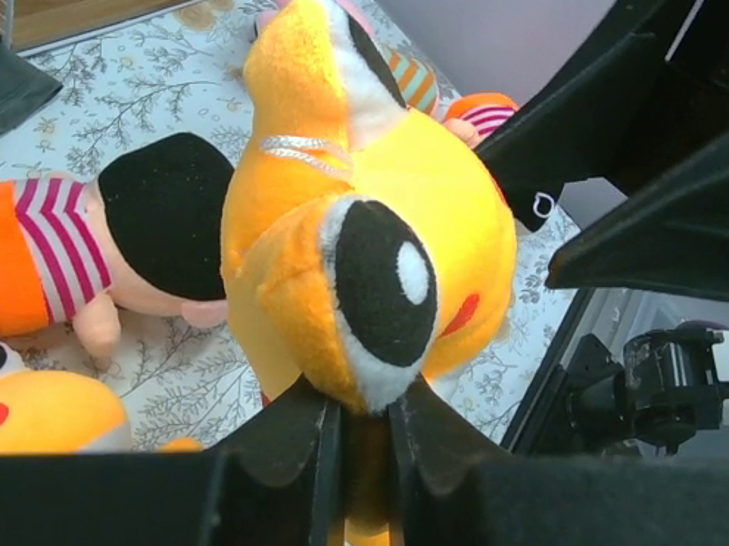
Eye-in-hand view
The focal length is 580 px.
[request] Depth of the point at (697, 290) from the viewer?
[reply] 7.6in
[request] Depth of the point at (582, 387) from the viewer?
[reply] 21.2in
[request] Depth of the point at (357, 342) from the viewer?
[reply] 3.9in
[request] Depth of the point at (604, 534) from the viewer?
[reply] 1.2in
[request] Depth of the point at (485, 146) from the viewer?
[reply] 8.0in
